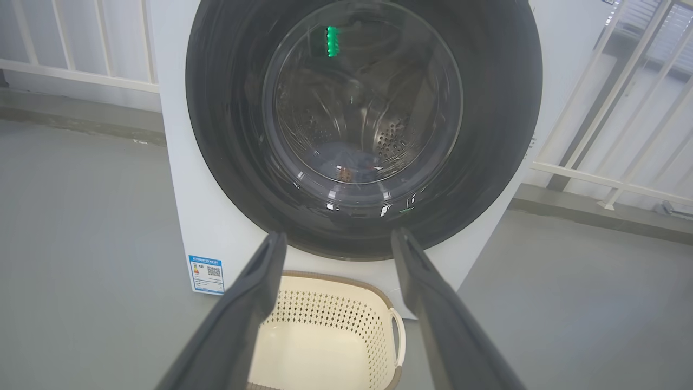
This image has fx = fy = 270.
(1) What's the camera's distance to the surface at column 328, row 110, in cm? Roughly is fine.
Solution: 41 centimeters
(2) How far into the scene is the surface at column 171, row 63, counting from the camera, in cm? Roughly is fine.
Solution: 35 centimeters
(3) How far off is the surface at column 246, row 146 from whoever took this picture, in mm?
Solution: 392 millimeters
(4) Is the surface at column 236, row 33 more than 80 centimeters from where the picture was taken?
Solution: no
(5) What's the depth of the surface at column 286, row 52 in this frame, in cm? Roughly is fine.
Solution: 35 centimeters
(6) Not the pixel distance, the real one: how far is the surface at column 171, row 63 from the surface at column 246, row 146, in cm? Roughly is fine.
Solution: 15 centimeters
